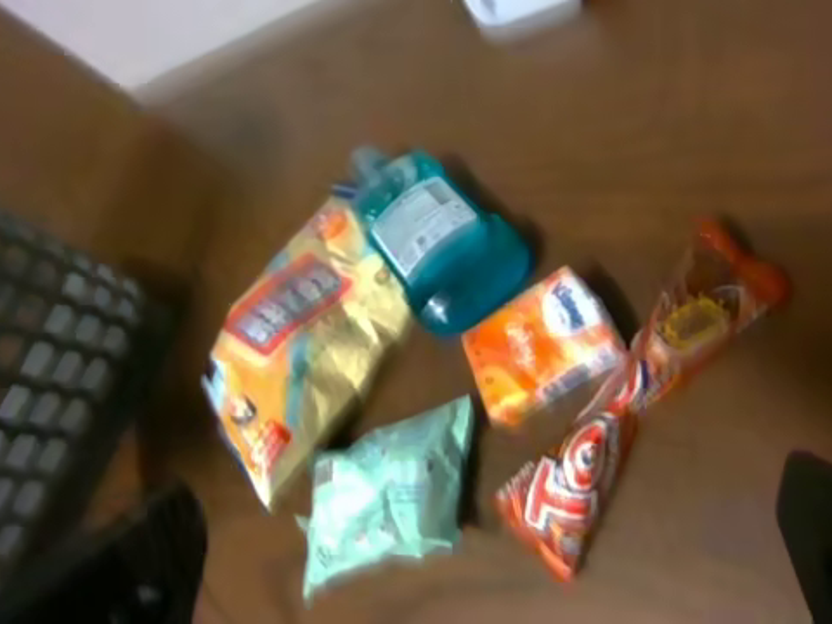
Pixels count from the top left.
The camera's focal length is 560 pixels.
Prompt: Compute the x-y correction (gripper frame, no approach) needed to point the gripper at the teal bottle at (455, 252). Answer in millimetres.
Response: The sideways and vertical offset from the gripper's axis to the teal bottle at (455, 252) is 13 millimetres left and 33 millimetres down.

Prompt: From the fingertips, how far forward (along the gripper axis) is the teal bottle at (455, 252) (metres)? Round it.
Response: About 0.24 metres.

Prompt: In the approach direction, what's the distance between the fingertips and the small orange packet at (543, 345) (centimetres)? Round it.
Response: Roughly 17 centimetres ahead of the tips.

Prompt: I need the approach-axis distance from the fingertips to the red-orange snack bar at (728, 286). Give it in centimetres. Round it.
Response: 16 centimetres ahead.

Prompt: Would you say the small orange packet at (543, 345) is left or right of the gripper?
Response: I'd say right.

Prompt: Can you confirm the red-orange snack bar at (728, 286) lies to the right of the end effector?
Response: yes

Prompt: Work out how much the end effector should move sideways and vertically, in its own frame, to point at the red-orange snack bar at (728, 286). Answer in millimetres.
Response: It's 110 millimetres right and 21 millimetres down.

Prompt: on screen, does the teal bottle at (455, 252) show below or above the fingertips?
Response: The teal bottle at (455, 252) appears above the fingertips in the 2D image.

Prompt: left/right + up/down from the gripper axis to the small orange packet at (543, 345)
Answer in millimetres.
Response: It's 33 millimetres right and 60 millimetres down in the gripper's frame.

